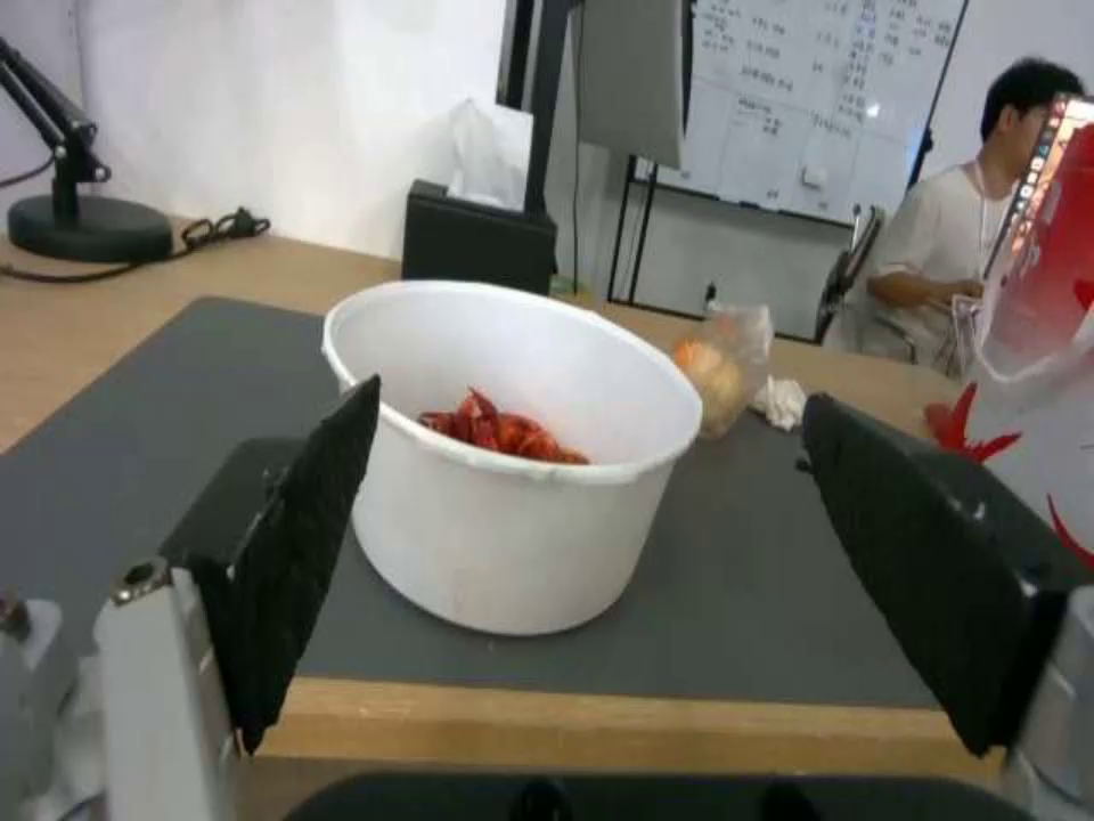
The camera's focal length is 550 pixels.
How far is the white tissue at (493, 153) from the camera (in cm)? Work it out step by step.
Actual span ≈ 9.7 cm
Edge pixels: (455, 149), (527, 158)
Span in pixels = sqrt((527 - 455)^2 + (158 - 149)^2) = 73 px
Depth = focal length * actual span / span in pixels = 550 * 9.7 / 73 = 73.1 cm
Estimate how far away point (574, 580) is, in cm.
29.2
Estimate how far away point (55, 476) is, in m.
0.317
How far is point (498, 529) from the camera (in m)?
0.264
